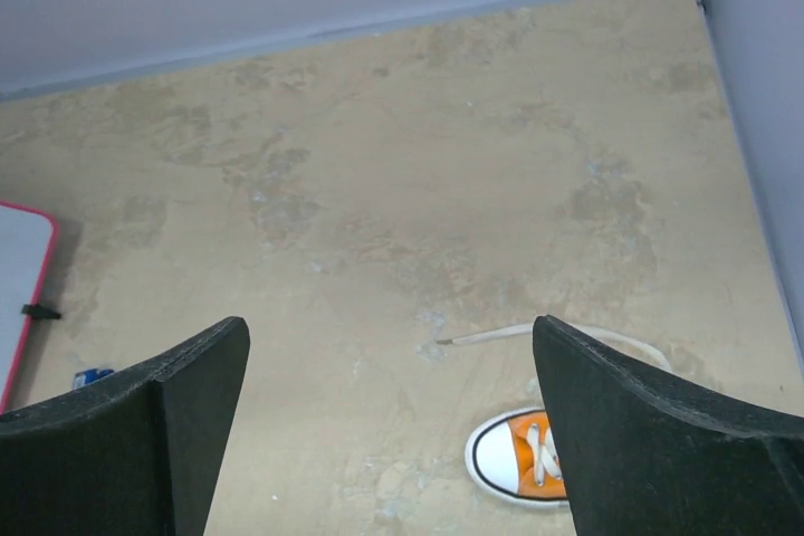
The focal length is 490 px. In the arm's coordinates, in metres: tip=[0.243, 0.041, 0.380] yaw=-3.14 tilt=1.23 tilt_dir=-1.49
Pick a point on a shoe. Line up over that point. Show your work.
Shoe: at (511, 460)
Where the gripper would land: (470, 405)
Offset right in the picture: about 0.038 m
Offset up in the picture: about -0.052 m
Picture right, in the arm's axes = (cos(yaw), sin(yaw)) = (cos(-3.14), sin(-3.14)) = (-1.000, -0.002)
Picture up, in the arm's axes = (-sin(yaw), cos(yaw)) = (0.002, -1.000)
Move = offset right * picture right + offset up * picture up = 0.038 * (-1.000, -0.002) + (-0.052) * (0.002, -1.000) = (-0.038, 0.052) m
Goal = tip + move = (0.243, 0.041) + (-0.038, 0.052) = (0.205, 0.093) m
Distance to move = sqrt((-0.038)^2 + 0.052^2) = 0.064 m
Lined up to begin with (within 0.02 m)? 0.064 >= 0.02, so no
